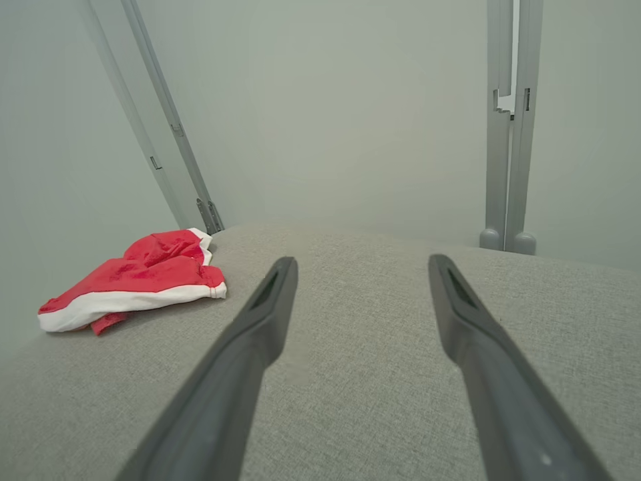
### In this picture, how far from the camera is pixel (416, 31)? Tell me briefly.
I'd say 57.2 cm.

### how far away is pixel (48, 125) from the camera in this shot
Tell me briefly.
Somewhere near 75.8 cm.

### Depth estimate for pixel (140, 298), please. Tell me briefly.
That's 38.6 cm.

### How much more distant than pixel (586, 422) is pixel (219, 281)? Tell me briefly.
22.4 cm farther.

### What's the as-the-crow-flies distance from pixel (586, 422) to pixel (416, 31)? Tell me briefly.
My estimate is 62.7 cm.

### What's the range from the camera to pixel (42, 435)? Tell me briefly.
29.1 cm from the camera.

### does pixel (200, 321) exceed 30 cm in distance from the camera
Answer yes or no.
Yes.

